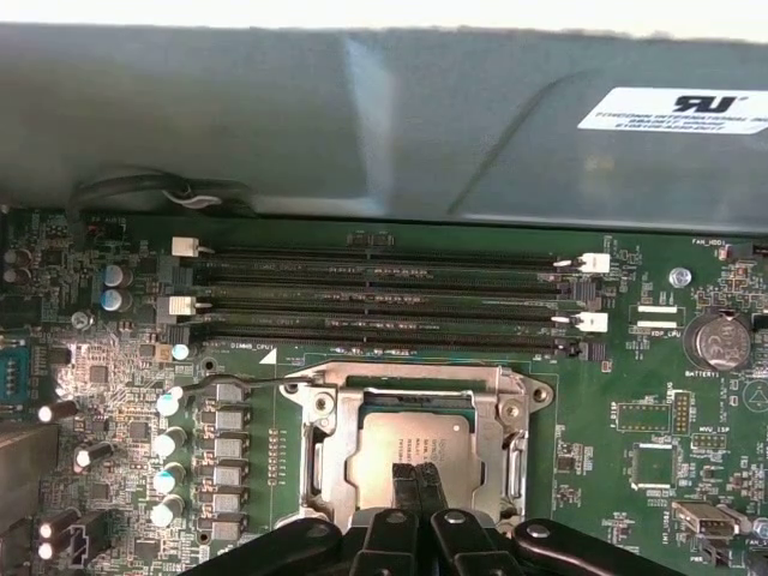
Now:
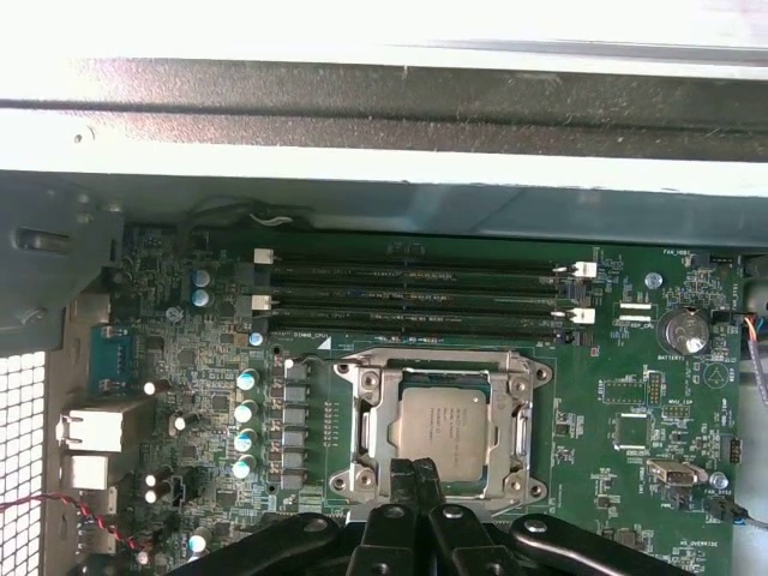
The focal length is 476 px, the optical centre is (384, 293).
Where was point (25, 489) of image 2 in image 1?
out of view
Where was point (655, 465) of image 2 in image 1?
[683, 509]
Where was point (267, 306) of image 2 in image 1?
[189, 310]
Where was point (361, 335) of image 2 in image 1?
[314, 346]
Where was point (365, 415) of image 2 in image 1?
[317, 447]
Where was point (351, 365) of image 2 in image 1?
[300, 384]
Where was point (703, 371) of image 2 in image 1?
[743, 390]
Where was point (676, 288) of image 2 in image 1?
[708, 287]
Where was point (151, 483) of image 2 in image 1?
[47, 533]
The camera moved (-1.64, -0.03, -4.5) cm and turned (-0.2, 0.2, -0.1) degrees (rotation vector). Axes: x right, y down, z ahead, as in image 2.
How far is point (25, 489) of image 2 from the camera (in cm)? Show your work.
Same point in image 1: out of view, so can't triangulate
Depth by eye ≈ 18.1 cm
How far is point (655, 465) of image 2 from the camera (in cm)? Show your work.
Same point in image 1: (683, 509)
Lens distortion: small
Without the rotation = (683, 509) rotated by (0.2, -0.2, 0.1) degrees = (680, 507)
Disparity in y = 507 − 465 = 42 px
Pixels from centre = 507 − 293 = 214 px
Depth = (focal length × move down − pixels from centre × move ahead) ÷ disparity = (476 × (-0.03) − 214 × (-4.5)) ÷ 42 = (-14.28 − (-963)) ÷ 42 = 948.72 ÷ 42 = 22.6 cm
